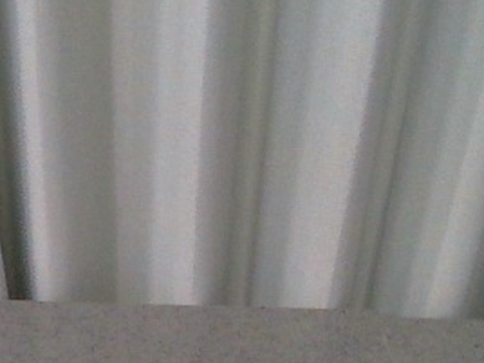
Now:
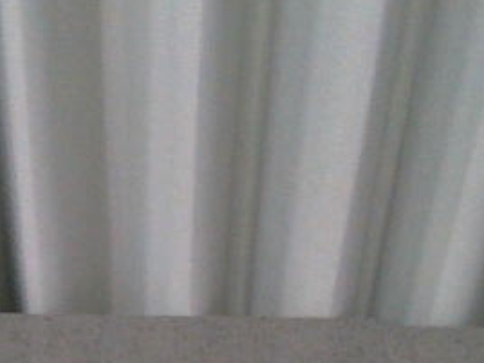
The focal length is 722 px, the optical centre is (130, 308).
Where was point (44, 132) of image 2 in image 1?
[55, 125]
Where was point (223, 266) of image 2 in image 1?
[224, 257]
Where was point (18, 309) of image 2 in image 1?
[27, 296]
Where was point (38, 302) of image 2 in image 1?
[46, 290]
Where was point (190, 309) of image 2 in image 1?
[193, 299]
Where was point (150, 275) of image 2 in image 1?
[155, 265]
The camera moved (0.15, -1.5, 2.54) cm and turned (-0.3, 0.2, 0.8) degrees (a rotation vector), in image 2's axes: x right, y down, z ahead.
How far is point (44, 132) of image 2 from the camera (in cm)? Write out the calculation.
In image 1: (55, 125)
Lens distortion: small
Without the rotation = (55, 125) rotated by (0.3, -0.2, -0.8) degrees = (50, 122)
Parallax in y = 122 - 132 = -10 px
Pixels from centre = 122 - 308 = -186 px
Depth = (focal length × move down - pixels from centre × move ahead) / parallax = (722 × (-1.5) - (-186) × 2.54) / (-10) = (-1083 - (-472.44)) / (-10) = -610.56 / (-10) = 61.1 cm
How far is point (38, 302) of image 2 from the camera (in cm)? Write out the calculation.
In image 1: (46, 290)
Lens distortion: small
Without the rotation = (46, 290) rotated by (0.3, -0.2, -0.8) degrees = (43, 287)
Parallax in y = 287 - 302 = -15 px
Pixels from centre = 287 - 308 = -21 px
Depth = (focal length × move down - pixels from centre × move ahead) / parallax = (722 × (-1.5) - (-21) × 2.54) / (-15) = (-1083 - (-53.34)) / (-15) = -1029.66 / (-15) = 68.6 cm
